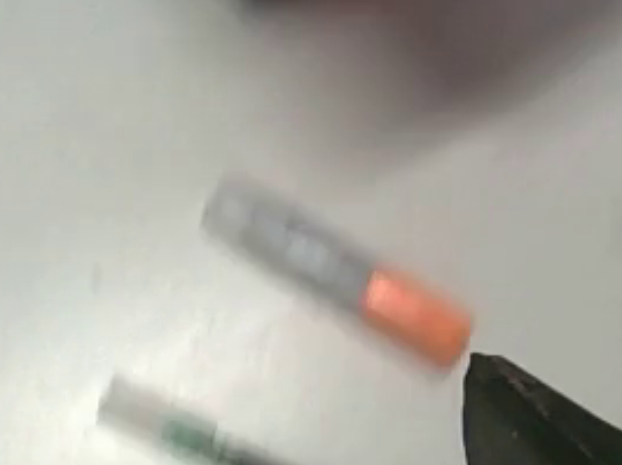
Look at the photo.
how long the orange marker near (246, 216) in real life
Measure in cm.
11.9cm
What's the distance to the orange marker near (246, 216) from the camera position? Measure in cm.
38.5cm
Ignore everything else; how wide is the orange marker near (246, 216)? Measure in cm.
2.6cm
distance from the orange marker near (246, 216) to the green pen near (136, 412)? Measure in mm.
93mm
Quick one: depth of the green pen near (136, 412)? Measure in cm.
35.4cm
